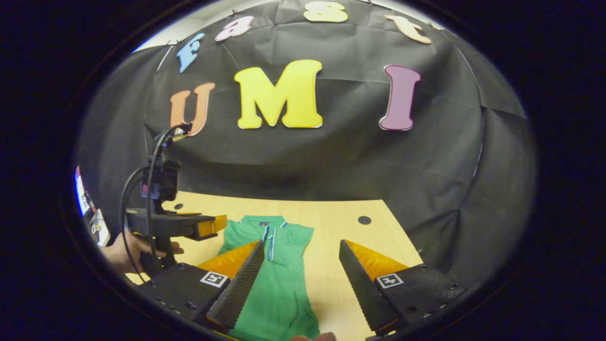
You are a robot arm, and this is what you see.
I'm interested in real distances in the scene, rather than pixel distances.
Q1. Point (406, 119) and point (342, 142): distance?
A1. 11.3 inches.

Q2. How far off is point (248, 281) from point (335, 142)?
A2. 21.8 inches.

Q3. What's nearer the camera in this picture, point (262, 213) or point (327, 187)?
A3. Point (262, 213).

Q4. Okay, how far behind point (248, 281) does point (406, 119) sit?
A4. 15.1 inches.

